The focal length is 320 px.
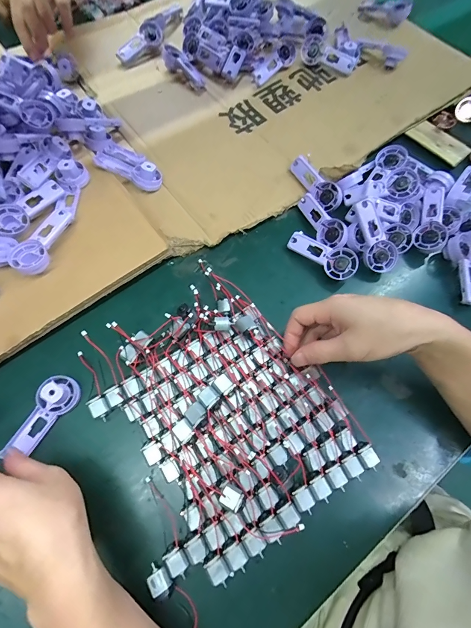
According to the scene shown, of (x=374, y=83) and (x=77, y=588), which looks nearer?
(x=77, y=588)

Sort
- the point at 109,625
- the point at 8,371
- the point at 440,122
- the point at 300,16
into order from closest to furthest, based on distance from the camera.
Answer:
the point at 109,625
the point at 8,371
the point at 440,122
the point at 300,16

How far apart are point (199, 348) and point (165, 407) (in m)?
0.073

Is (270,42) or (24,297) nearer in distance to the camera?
(24,297)

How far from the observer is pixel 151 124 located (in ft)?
1.669

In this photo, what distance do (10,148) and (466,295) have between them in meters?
0.605

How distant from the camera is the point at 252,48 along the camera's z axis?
21.46 inches

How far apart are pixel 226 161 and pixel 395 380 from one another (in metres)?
0.383

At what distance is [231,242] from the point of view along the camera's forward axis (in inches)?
17.16

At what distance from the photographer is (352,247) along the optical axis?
1.365 ft

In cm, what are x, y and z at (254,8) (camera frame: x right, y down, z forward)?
(3.5, -54.5, 56.8)

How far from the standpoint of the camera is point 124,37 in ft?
1.935

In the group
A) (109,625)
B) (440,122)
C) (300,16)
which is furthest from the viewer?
(300,16)

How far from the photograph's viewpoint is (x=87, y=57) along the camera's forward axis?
0.567m

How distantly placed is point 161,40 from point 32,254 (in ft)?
1.553

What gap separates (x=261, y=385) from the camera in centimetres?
34.8

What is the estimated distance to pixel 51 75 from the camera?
50.0 centimetres

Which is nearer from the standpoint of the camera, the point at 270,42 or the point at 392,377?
the point at 392,377

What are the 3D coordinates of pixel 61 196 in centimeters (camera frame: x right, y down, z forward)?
(-22.6, -15.3, 41.5)

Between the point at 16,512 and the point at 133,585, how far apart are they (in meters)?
0.141

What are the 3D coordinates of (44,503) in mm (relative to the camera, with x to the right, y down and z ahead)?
(-141, 140, 235)

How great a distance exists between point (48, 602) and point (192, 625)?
5.30 inches

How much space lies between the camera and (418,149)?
49.1 centimetres
